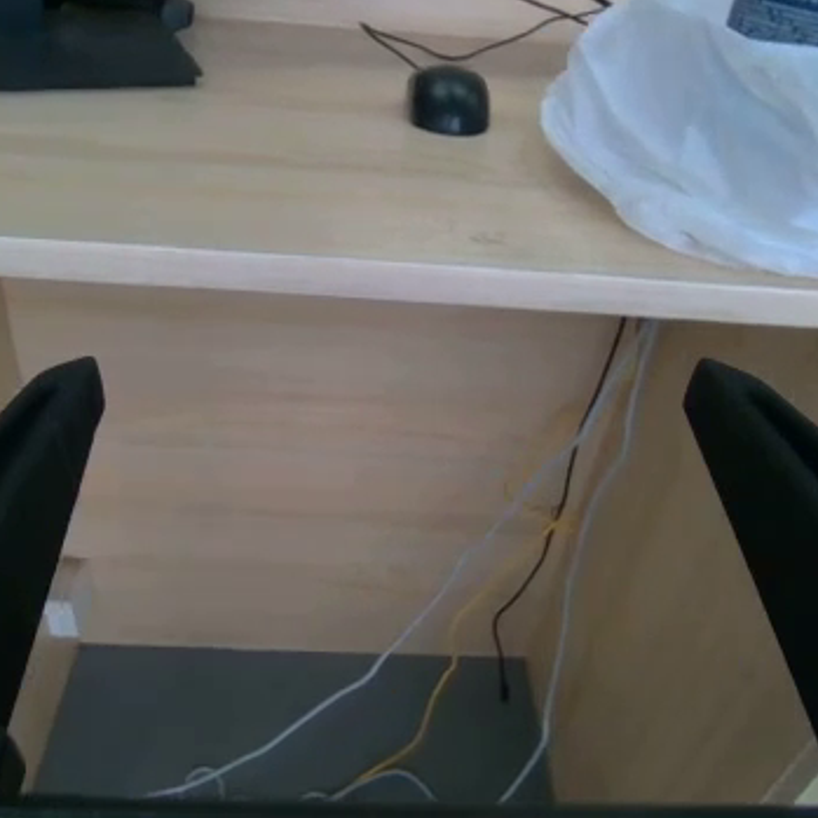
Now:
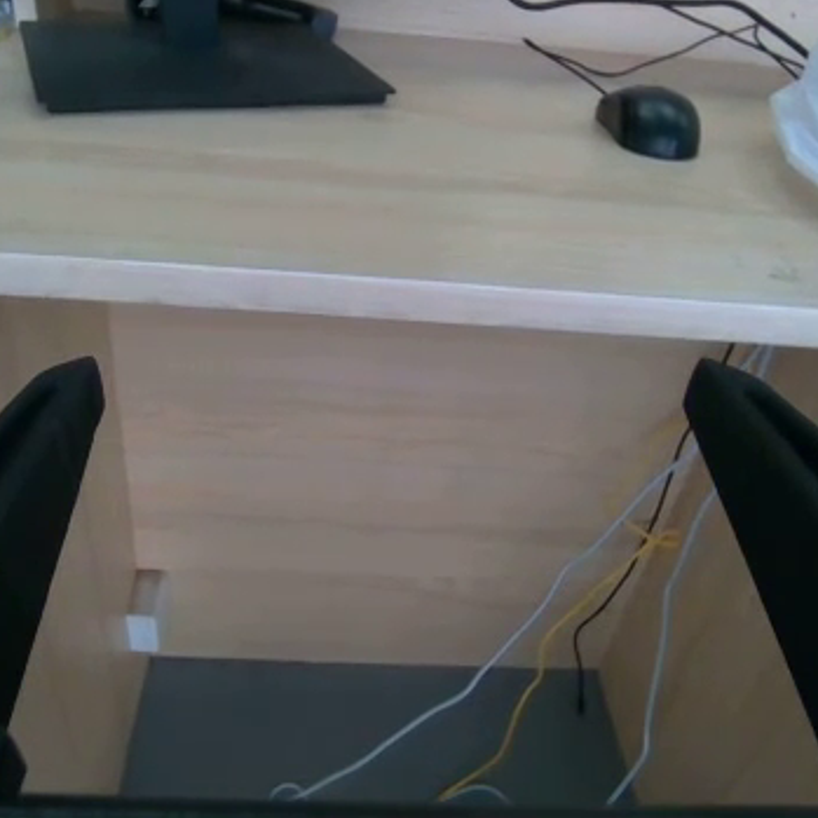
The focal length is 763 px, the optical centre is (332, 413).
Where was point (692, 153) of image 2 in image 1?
[479, 129]
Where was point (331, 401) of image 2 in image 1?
[226, 386]
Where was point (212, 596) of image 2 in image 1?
[132, 580]
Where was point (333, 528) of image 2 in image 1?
[243, 513]
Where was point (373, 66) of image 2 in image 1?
[194, 50]
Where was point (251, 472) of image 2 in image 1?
[156, 456]
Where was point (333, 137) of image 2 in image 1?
[117, 116]
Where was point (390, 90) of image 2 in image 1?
[199, 72]
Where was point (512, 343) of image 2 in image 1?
[399, 329]
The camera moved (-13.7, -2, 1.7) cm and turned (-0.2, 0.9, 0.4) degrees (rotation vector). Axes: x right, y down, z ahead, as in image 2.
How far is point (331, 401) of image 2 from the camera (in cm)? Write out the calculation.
Match in image 1: (226, 386)
Lens distortion: small
Corrected for the turn = (226, 386) rotated by (0.2, -0.9, -0.4) degrees = (214, 384)
Disparity in x = 214 − 331 = -117 px
Pixels from centre = 214 − 332 = -118 px
Depth = (focal length × move right − pixels from centre × move ahead) ÷ disparity = (763 × (-13.7) − (-118) × 1.7) ÷ (-117) = (-10453.1 − (-200.6)) ÷ (-117) = -10252.5 ÷ (-117) = 87.6 cm
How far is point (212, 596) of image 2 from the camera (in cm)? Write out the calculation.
Match in image 1: (132, 580)
Lens distortion: small
Corrected for the turn = (132, 580) rotated by (0.2, -0.9, -0.4) degrees = (120, 579)
Disparity in x = 120 − 212 = -92 px
Pixels from centre = 120 − 332 = -212 px
Depth = (focal length × move right − pixels from centre × move ahead) ÷ disparity = (763 × (-13.7) − (-212) × 1.7) ÷ (-92) = (-10453.1 − (-360.4)) ÷ (-92) = -10092.7 ÷ (-92) = 109.7 cm
